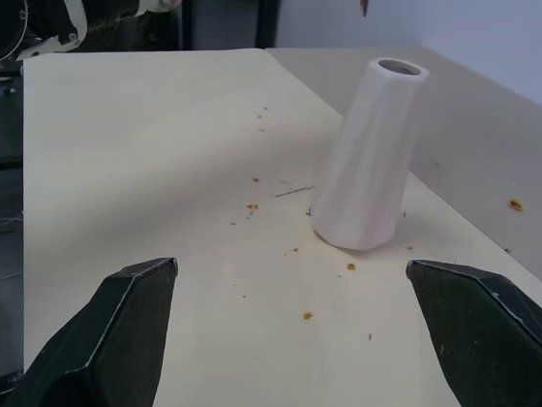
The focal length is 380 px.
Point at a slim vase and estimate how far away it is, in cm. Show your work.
Position in the image: (370, 155)
Edge pixels: (346, 248), (389, 58)
Size in pixels = √((389 − 346)² + (248 − 58)²) = 195 px
True size ≈ 14.9 cm
Distance = focal length × true size / size in pixels = 380 × 14.9 / 195 = 29.0 cm
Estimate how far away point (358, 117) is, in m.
0.273
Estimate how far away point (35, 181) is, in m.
0.349
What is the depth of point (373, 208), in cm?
30.2
